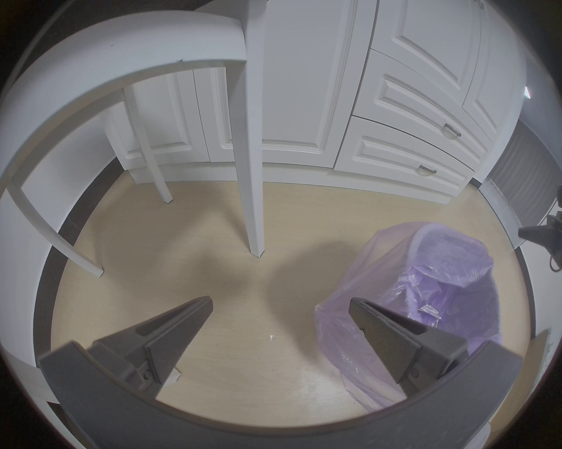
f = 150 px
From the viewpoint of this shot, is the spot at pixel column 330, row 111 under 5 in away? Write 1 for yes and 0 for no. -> 0
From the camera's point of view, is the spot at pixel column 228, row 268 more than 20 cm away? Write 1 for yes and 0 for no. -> 1
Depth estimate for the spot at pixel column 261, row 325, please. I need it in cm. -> It's 26.7 cm away.
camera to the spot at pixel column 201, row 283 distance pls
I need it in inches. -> The spot at pixel column 201, row 283 sits about 12.1 in away.
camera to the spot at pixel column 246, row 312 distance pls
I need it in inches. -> Depth: 11.0 in.
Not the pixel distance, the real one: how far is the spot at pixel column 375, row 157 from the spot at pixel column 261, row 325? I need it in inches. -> Somewhere around 22.6 in.
